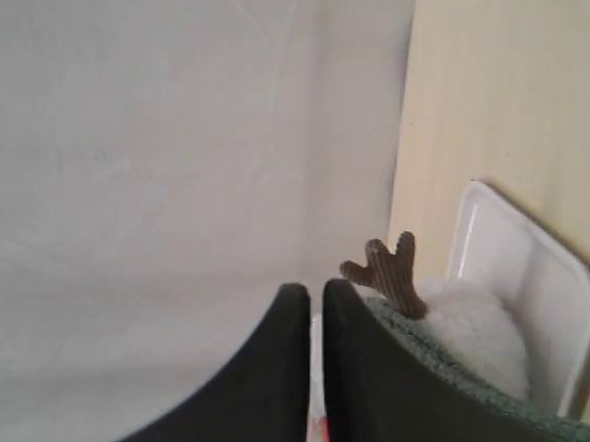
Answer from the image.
1. does pixel [281, 221] sit further than 90cm away from the lens
Answer yes or no.
No
2. From where this photo was taken, how far away is pixel [89, 192]? Reply in plain English.
As far as I can tell, pixel [89, 192] is 67.0cm from the camera.
3. In three-dimensional space, how far apart are pixel [238, 401] and pixel [541, 420]? Reply in plain English.
The vector from pixel [238, 401] to pixel [541, 420] has a length of 29.0cm.
4. How far is it from pixel [89, 192] over to pixel [277, 345]? Reply in plain English.
The estimated distance from pixel [277, 345] to pixel [89, 192] is 63.9cm.
5. Let me know the depth of pixel [307, 350]. Reply in plain English.
From the viewpoint of this photo, pixel [307, 350] is 9.7cm away.
6. If I'm looking through this camera, how far away is pixel [541, 420]? Reply in plain English.
Measured from the camera, pixel [541, 420] is 30.5cm away.
7. what depth is pixel [238, 401] at
Reply in plain English.
From the lens, pixel [238, 401] is about 7.0cm away.
